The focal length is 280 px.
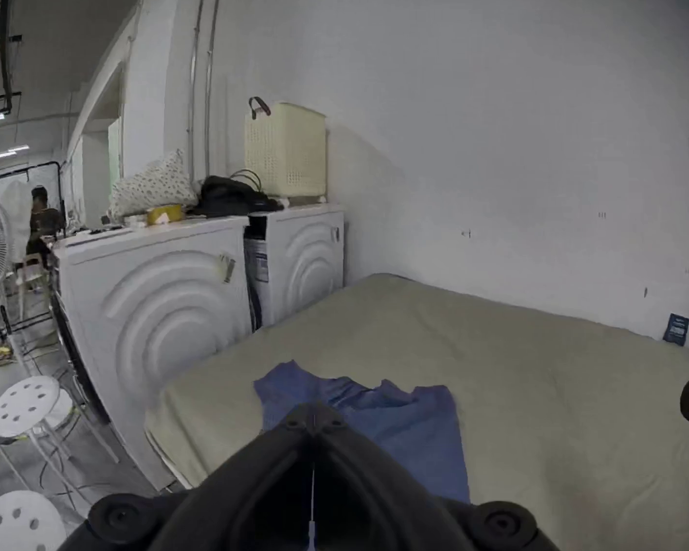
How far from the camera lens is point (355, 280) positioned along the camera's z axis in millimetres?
1583

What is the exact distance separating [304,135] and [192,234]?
0.821 metres

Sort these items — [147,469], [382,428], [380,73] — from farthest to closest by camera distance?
1. [380,73]
2. [147,469]
3. [382,428]

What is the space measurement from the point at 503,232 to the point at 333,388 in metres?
1.033

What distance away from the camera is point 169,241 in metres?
0.601

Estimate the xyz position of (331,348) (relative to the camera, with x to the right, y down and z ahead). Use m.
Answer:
(-0.033, 0.197, 0.723)

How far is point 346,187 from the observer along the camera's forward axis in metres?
1.475

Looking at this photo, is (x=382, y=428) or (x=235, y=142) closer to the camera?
(x=382, y=428)

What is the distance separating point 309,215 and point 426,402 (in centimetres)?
84.4

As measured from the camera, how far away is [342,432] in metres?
0.084

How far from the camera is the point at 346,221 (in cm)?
152.7

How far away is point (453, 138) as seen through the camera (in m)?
1.131

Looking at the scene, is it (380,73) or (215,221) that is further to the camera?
(380,73)

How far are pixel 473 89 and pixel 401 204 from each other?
682 mm

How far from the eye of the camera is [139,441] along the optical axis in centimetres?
52.9

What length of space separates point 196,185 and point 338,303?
27.95 inches

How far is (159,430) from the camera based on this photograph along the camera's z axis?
16.50 inches

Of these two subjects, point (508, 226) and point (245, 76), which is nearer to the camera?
point (508, 226)

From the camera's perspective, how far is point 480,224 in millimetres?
1169

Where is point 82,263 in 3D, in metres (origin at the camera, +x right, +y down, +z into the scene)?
(-0.547, -0.036, 0.404)

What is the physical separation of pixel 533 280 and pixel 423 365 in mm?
820

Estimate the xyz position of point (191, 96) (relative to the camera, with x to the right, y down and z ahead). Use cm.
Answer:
(-89.6, -112.1, 128.3)

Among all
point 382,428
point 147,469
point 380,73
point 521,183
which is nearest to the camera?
point 382,428
